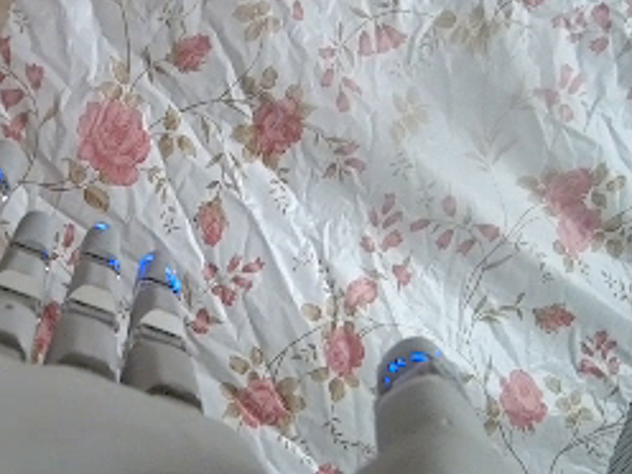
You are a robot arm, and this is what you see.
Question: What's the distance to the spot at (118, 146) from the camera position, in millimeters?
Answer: about 553 mm

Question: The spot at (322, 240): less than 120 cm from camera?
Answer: yes

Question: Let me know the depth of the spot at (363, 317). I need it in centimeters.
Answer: about 66.6 cm

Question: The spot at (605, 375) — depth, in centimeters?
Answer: about 80.1 cm

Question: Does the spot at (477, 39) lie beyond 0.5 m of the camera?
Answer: yes

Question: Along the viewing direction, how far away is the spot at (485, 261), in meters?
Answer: about 0.728 m

